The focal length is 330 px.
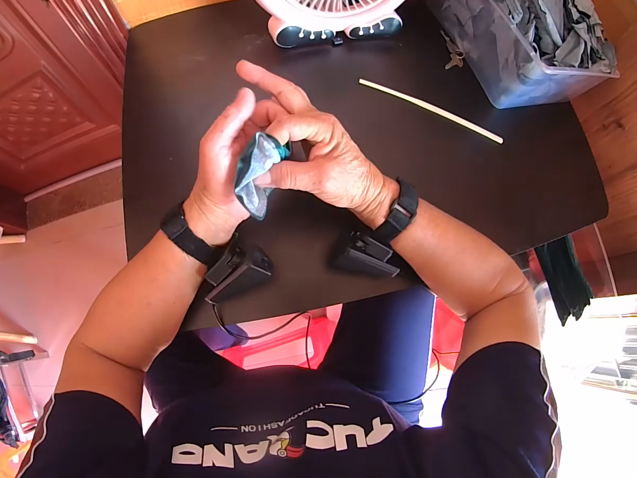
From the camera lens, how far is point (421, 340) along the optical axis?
41.7 cm

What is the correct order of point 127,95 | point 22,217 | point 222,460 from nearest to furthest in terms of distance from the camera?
point 222,460 → point 127,95 → point 22,217

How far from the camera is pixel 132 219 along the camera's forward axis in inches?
13.72

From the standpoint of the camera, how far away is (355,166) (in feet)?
0.891

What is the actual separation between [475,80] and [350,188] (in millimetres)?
352

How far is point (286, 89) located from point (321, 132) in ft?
0.169

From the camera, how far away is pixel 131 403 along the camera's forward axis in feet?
0.771

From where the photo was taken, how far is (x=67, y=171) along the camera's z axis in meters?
1.007

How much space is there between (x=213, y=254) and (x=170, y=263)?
0.136 feet

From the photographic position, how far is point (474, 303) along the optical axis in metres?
0.314

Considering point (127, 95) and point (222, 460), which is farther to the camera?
point (127, 95)

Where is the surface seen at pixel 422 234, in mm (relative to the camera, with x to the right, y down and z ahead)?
(101, -4, 302)

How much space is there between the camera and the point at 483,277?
0.991ft

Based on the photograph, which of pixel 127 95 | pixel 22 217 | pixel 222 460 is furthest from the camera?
pixel 22 217

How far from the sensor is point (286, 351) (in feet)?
2.841

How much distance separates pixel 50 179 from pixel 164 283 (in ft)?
4.093

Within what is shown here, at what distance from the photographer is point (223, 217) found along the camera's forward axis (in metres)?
0.281

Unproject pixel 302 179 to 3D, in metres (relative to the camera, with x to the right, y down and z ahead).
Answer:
(-0.012, -0.047, 0.259)

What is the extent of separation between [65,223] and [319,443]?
132.8cm

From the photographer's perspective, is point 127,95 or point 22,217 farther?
point 22,217

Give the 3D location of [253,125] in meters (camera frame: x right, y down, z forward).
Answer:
(-0.055, -0.101, 0.271)

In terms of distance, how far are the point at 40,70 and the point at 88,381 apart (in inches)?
31.86
